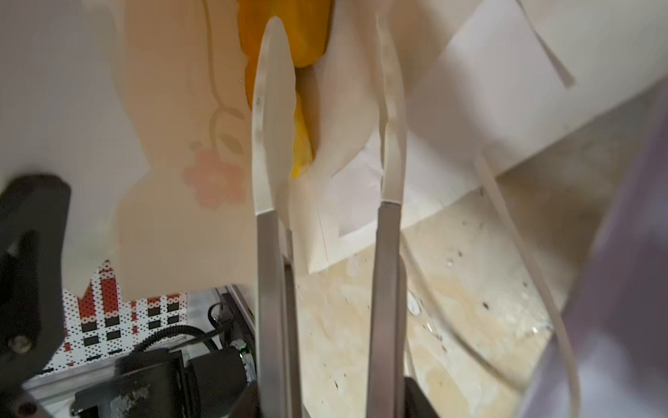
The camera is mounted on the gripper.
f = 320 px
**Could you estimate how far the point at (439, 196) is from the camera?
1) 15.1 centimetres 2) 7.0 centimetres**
1

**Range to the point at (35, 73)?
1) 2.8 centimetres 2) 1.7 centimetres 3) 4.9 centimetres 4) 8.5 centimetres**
4

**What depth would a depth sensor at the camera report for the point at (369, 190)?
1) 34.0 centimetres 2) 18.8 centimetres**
2

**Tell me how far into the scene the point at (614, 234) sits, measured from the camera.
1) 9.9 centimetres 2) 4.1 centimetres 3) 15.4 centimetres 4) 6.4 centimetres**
1

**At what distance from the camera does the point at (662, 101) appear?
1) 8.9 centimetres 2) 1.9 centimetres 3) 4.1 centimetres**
1

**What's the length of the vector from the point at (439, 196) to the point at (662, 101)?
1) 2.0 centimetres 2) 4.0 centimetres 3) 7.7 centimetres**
3

